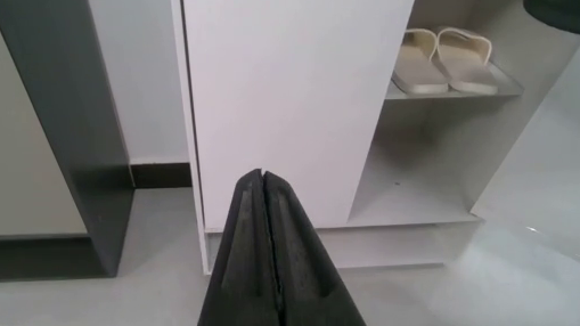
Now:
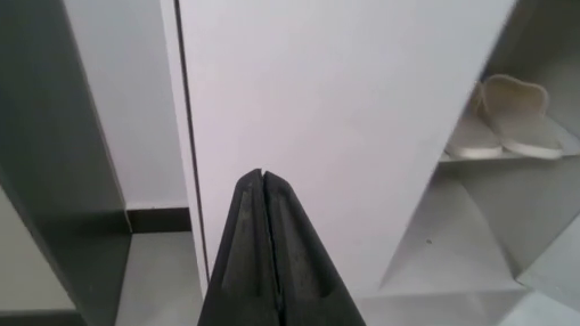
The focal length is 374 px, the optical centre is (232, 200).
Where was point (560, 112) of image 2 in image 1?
[501, 61]
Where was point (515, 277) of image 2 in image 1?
[468, 209]
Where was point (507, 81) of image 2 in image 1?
[458, 34]
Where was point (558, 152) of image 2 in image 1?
[494, 88]
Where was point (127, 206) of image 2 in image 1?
[130, 161]
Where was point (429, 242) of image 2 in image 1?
[397, 184]
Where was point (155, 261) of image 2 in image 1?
[156, 211]
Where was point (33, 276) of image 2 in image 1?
[53, 198]
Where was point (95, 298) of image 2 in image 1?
[103, 229]
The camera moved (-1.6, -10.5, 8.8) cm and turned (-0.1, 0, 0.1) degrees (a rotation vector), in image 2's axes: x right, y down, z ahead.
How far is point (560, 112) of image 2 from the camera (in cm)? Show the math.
Same point in image 1: (501, 61)
Lens distortion: small
Corrected for the turn = (501, 61) rotated by (0.1, 0, -0.1) degrees = (501, 60)
Parallax in x = 501 − 560 = -59 px
Pixels from centre = 501 − 232 = 269 px
Depth = (focal length × move right − pixels from centre × move ahead) / parallax = (374 × (-1.6) − 269 × 8.8) / (-59) = (-598.4 − 2367.2) / (-59) = -2965.6 / (-59) = 50.3 cm
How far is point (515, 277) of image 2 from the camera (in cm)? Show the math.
Same point in image 1: (468, 209)
Lens distortion: small
Corrected for the turn = (468, 209) rotated by (0.1, 0, -0.1) degrees = (468, 208)
Parallax in y = 208 − 277 = -69 px
Pixels from centre = 208 − 200 = 8 px
Depth = (focal length × move down − pixels from centre × move ahead) / parallax = (374 × (-10.5) − 8 × 8.8) / (-69) = (-3927 − 70.4) / (-69) = -3997.4 / (-69) = 57.9 cm
